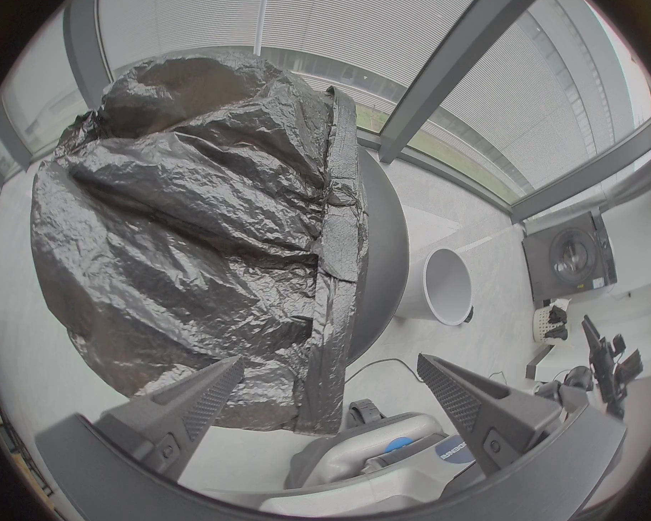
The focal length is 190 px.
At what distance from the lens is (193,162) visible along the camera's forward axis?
104 mm

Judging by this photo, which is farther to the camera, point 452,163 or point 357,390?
point 452,163

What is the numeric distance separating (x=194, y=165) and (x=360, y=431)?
1.756ft

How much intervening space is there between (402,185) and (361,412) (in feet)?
3.060

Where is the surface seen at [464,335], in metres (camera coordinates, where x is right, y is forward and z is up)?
(0.702, 0.743, -0.377)

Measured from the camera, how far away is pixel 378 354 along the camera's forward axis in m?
0.588

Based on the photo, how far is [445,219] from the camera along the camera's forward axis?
0.882 meters

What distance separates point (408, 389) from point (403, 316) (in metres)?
0.307

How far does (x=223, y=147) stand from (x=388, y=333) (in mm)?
687

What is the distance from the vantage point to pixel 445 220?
2.888 feet

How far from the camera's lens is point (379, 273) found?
16.1 centimetres

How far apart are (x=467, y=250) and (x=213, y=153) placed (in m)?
1.191

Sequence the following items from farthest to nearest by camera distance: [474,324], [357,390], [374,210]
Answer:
[474,324] > [357,390] > [374,210]

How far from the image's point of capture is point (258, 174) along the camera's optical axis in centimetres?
12.2

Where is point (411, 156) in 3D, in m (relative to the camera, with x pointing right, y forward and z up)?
(0.464, 0.863, 0.568)

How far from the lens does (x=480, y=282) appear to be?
0.876 meters

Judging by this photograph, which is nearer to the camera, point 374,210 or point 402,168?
point 374,210

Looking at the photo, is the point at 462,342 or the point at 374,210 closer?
the point at 374,210

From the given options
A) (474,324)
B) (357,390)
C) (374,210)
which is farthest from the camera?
(474,324)

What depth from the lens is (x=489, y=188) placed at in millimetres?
1139

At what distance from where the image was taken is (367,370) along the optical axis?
56.2 centimetres

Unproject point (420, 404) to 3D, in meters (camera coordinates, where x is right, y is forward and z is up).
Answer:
(0.395, 0.587, -0.603)
